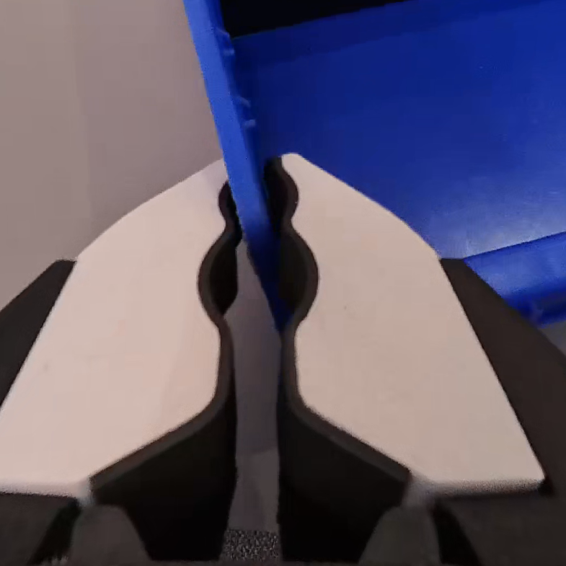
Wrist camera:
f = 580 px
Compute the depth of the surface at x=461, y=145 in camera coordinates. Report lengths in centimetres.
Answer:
21.8
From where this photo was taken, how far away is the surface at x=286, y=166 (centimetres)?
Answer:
11.7
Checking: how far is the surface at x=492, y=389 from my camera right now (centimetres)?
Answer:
7.6
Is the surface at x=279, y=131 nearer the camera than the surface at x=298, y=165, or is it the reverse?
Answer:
surface at x=298, y=165
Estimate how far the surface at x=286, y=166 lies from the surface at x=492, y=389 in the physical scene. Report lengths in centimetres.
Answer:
6.1
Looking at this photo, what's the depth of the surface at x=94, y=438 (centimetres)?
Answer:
7.0
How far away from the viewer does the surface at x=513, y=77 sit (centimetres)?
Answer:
22.7
